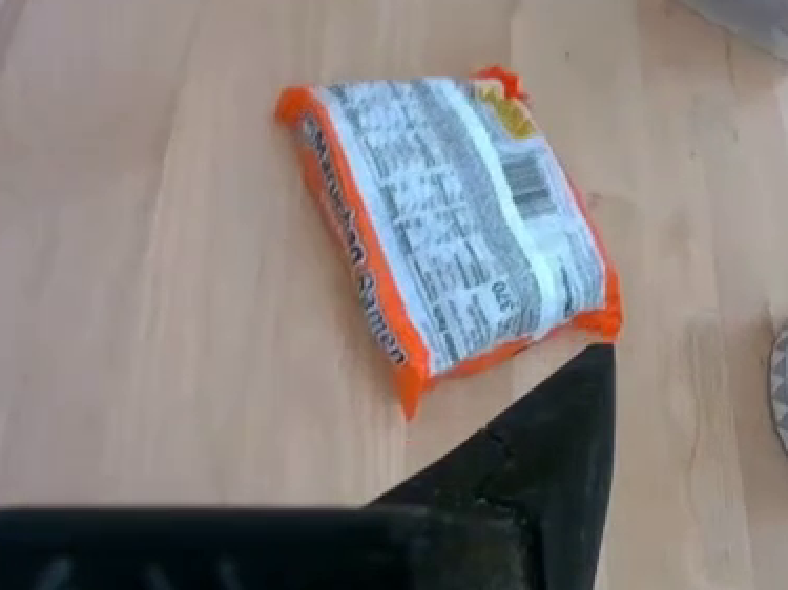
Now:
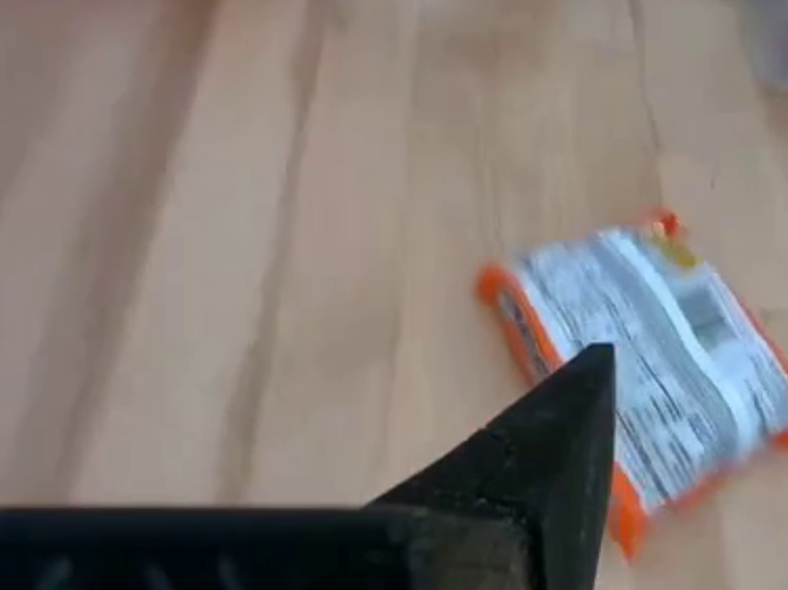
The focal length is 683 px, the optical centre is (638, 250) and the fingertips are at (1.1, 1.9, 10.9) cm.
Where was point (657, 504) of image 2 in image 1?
[445, 364]
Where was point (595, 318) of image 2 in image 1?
[409, 165]
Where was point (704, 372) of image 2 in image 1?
[518, 242]
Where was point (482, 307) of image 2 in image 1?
[280, 131]
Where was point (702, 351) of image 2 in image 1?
[519, 220]
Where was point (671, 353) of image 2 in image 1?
[486, 217]
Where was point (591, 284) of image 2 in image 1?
[411, 131]
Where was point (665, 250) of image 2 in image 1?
[499, 113]
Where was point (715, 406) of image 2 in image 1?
[523, 276]
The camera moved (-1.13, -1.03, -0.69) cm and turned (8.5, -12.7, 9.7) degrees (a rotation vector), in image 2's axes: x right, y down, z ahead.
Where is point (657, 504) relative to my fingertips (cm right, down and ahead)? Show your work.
Same point in image 1: (445, 364)
Lens distortion: small
Corrected for the turn = (445, 364) rotated by (-8.5, 12.7, -9.7) degrees = (627, 484)
Parallax in x = 627 − 657 = -30 px
Pixels from centre = 627 − 638 = -11 px
Depth = (focal length × move right − pixels from centre × move ahead) ÷ parallax = (683 × (-1.13) − (-11) × (-0.69)) ÷ (-30) = (-771.79 − 7.59) ÷ (-30) = -779.38 ÷ (-30) = 26.0 cm
Right of the camera = (x − centre x) × depth ÷ focal length = (657 − 638) × 26.0 ÷ 683 = 0.7 cm
Down from the camera = (y − centre y) × depth ÷ focal length = (504 − 250) × 26.0 ÷ 683 = 9.7 cm
From the fingertips = (right, down, depth) − fingertips = (0.7, 9.7, 26.0) − (1.1, 1.9, 10.9) = (-0.4, 7.8, 15.1) cm
Between the fingers? no
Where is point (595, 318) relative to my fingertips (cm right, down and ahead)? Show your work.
Same point in image 1: (409, 165)
Lens distortion: small
Corrected for the turn = (409, 165) rotated by (-8.5, 12.7, -9.7) degrees = (566, 294)
Parallax in x = 566 − 595 = -29 px
Pixels from centre = 566 − 638 = -72 px
Depth = (focal length × move right − pixels from centre × move ahead) ÷ parallax = (683 × (-1.13) − (-72) × (-0.69)) ÷ (-29) = (-771.79 − 49.68) ÷ (-29) = -821.47 ÷ (-29) = 28.3 cm
Right of the camera = (x − centre x) × depth ÷ focal length = (595 − 638) × 28.3 ÷ 683 = -1.8 cm
Down from the camera = (y − centre y) × depth ÷ focal length = (318 − 250) × 28.3 ÷ 683 = 2.8 cm
From the fingertips = (right, down, depth) − fingertips = (-1.8, 2.8, 28.3) − (1.1, 1.9, 10.9) = (-2.9, 0.9, 17.4) cm
Between the fingers? no
